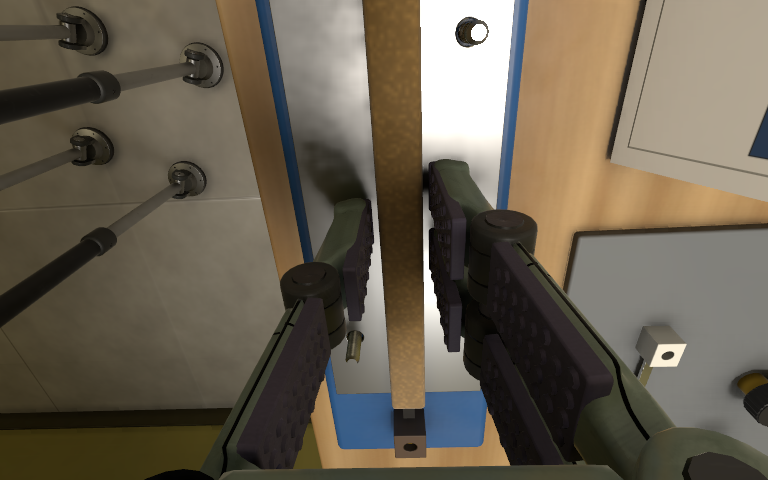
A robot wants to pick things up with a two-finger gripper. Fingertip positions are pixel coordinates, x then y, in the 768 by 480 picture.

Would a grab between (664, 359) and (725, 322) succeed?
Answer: No

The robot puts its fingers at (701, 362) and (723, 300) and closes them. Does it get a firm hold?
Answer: No

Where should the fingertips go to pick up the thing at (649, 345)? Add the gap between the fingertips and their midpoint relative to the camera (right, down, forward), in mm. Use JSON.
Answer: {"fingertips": [[622, 340], [687, 340]], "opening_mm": 39, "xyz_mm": [164, 61, 234]}

